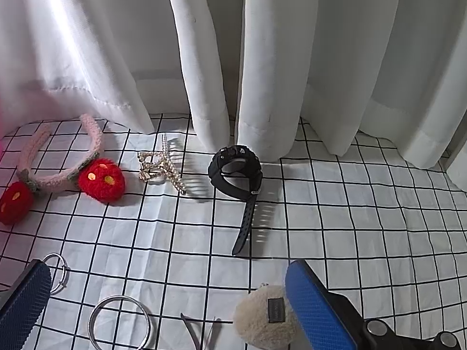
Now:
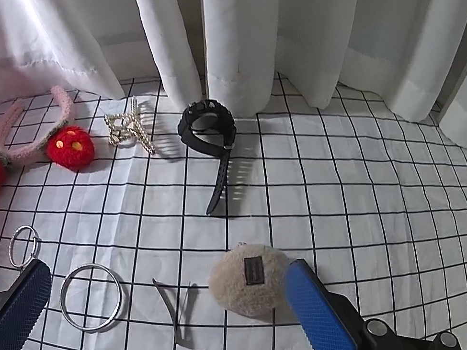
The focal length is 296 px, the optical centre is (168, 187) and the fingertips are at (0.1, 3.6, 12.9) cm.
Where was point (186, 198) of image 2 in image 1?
[213, 239]
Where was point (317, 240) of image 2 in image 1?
[330, 281]
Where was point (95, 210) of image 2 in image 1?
[125, 244]
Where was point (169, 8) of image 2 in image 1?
[209, 56]
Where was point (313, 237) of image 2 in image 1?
[327, 279]
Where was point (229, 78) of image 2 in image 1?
[259, 127]
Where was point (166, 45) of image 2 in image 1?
[204, 91]
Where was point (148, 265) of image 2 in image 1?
[176, 300]
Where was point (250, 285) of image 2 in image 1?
[272, 323]
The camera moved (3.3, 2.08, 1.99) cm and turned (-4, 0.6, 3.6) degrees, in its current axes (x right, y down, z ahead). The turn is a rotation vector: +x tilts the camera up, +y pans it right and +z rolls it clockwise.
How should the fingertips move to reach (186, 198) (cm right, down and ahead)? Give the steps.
In image 1: (213, 239)
Lens distortion: small
With the camera's turn undone = (213, 239) rotated by (4, -0.6, -3.6) degrees = (212, 215)
Parallax in x = 212 - 186 = 26 px
Pixels from centre = 212 - 168 = 44 px
Depth = (focal length · move right - pixels from centre · move ahead) / parallax = (296 · 3.3 - 44 · 1.99) / 26 = (976.8 - 87.56) / 26 = 889.24 / 26 = 34.2 cm
Right of the camera = (x - centre x) · depth / focal length = (186 - 168) · 34.2 / 296 = 2.1 cm
Down from the camera = (y - centre y) · depth / focal length = (198 - 187) · 34.2 / 296 = 1.3 cm
Offset = (right, down, depth) - fingertips = (2.1, 1.3, 34.2) - (0.1, 3.6, 12.9) = (2.0, -2.3, 21.3) cm
Would the fingertips close on that exact spot? no
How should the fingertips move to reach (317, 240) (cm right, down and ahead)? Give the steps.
In image 1: (330, 281)
Lens distortion: too large to triangulate
Depth ≈ 28.6 cm
Right of the camera ≈ 16.0 cm
Down from the camera ≈ 5.6 cm
Offset = (right, down, depth) - fingertips = (16.0, 5.6, 28.6) - (0.1, 3.6, 12.9) = (15.9, 2.0, 15.7) cm
Would the fingertips close on that exact spot? no
